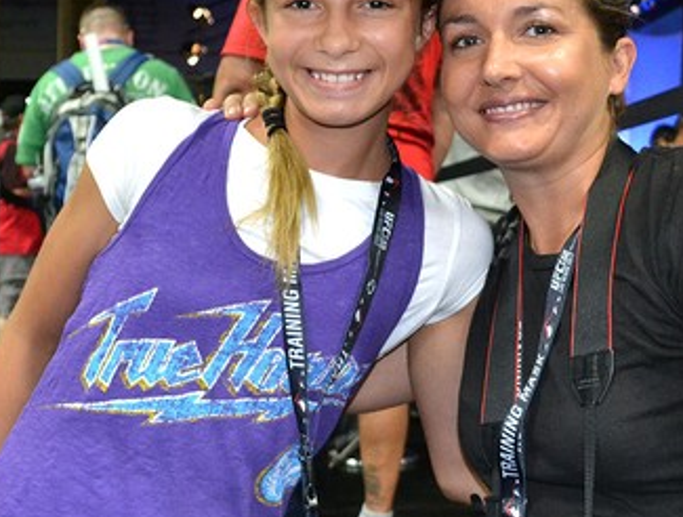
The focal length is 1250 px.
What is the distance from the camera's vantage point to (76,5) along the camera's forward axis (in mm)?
15367

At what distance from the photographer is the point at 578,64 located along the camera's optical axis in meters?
1.45

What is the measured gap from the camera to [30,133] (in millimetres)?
4438

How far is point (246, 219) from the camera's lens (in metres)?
1.54

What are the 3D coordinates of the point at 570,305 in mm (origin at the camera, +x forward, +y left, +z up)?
(1385, -254, -52)

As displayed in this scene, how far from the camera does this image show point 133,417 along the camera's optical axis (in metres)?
1.48

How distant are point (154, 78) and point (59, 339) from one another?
2554mm

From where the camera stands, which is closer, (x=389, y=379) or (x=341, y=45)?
(x=341, y=45)

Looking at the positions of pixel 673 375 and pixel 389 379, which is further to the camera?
pixel 389 379

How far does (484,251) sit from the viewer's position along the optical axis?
1.68 m

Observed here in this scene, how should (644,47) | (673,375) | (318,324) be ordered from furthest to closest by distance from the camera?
(644,47) > (318,324) > (673,375)

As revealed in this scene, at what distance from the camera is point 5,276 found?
272 inches

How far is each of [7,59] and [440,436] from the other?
20342 mm

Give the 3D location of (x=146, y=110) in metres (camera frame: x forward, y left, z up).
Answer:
(1.65, 0.26, 0.19)

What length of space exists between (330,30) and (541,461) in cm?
60

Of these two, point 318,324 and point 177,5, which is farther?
point 177,5

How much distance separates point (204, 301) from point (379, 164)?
33cm

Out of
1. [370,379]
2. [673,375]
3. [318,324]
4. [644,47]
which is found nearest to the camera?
[673,375]

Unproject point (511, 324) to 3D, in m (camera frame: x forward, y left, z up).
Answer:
(1.47, -0.20, -0.08)

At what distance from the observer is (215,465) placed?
150cm

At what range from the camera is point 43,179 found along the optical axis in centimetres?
416

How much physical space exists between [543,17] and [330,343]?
47cm

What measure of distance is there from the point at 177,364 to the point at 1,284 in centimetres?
573
